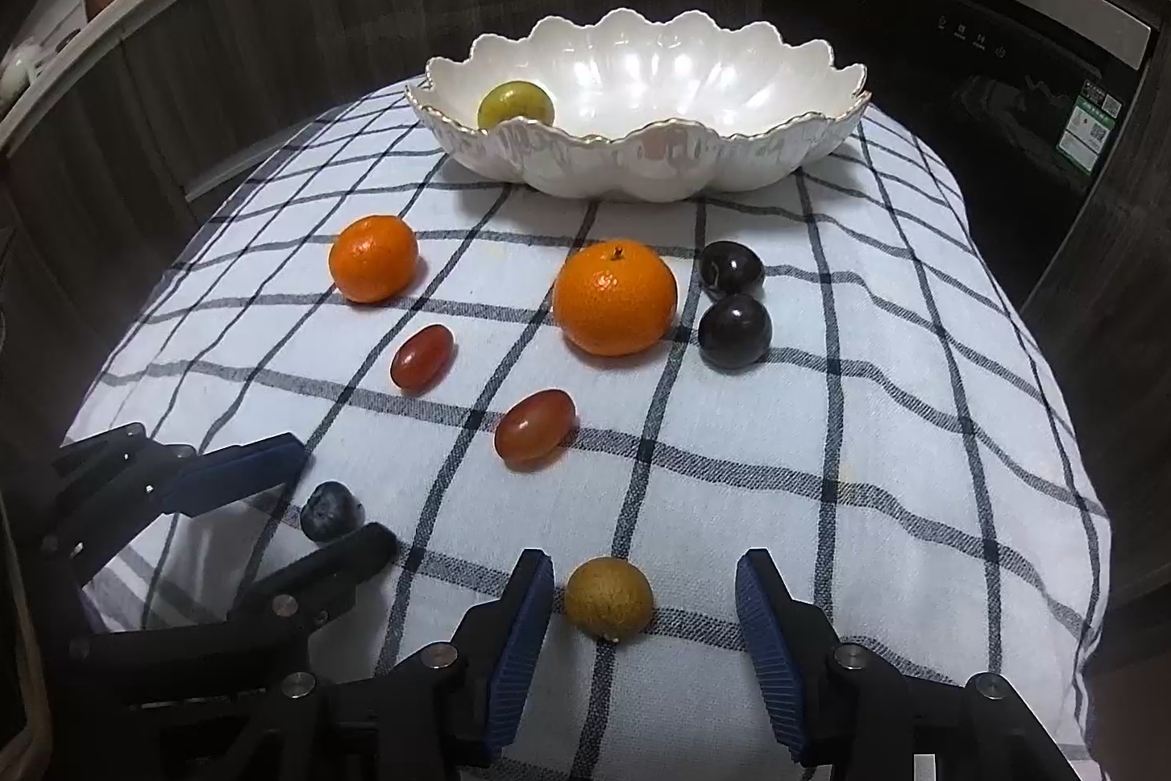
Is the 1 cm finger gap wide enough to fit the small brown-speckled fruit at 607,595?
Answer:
nope
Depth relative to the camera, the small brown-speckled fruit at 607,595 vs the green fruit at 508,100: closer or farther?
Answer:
closer
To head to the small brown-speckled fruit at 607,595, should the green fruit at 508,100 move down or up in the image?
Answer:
down
